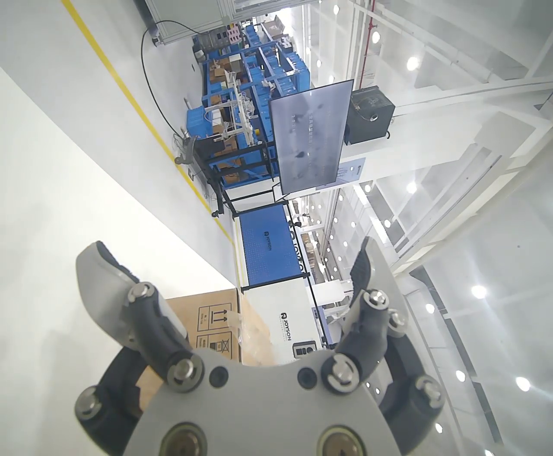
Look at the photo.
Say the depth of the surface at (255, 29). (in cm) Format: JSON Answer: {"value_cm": 465.3}
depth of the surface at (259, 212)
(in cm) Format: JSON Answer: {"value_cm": 408.1}
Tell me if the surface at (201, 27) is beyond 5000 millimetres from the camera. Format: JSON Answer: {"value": false}
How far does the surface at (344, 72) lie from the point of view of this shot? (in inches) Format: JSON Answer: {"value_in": 179.2}
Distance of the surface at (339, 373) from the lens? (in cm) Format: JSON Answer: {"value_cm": 5.4}
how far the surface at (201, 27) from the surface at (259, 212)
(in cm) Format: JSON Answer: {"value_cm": 275.8}
